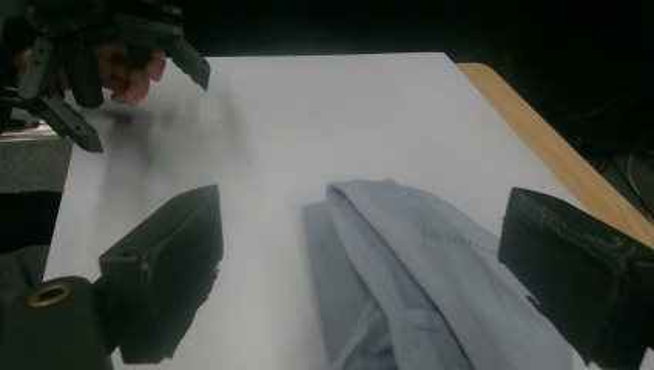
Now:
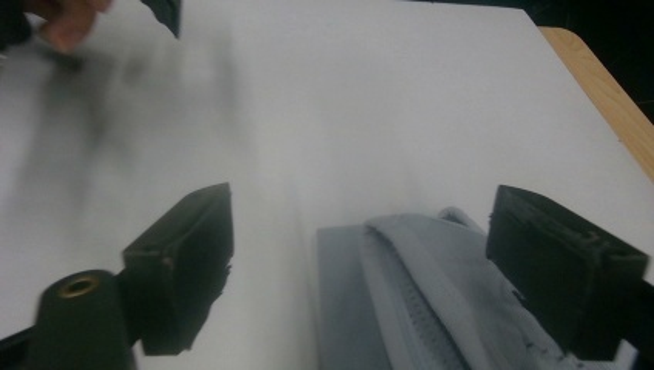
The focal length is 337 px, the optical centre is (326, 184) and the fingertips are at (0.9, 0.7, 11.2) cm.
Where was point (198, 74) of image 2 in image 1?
[210, 118]
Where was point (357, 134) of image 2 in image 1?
[325, 149]
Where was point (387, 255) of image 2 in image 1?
[349, 208]
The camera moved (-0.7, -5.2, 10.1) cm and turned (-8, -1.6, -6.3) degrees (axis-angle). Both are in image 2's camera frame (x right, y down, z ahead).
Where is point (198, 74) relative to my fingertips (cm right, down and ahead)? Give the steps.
Same point in image 1: (210, 118)
Lens distortion: small
Without the rotation = (210, 118) rotated by (8, 1.6, 6.3) degrees = (227, 56)
Shift in x = 227 - 198 = 29 px
Pixels from centre = 227 - 326 = -99 px
Depth = (focal length * move right - pixels from centre * move ahead) / shift = (337 * (-0.7) - (-99) * 10.1) / 29 = (-235.9 - (-999.9)) / 29 = 764 / 29 = 26.3 cm
Right of the camera: about -10.1 cm
Down from the camera: about -8.7 cm
From the fingertips = (right, down, depth) - fingertips = (-10.1, -8.7, 26.3) - (0.9, 0.7, 11.2) = (-11.0, -9.4, 15.1) cm
Is that point where the fingertips would close? no
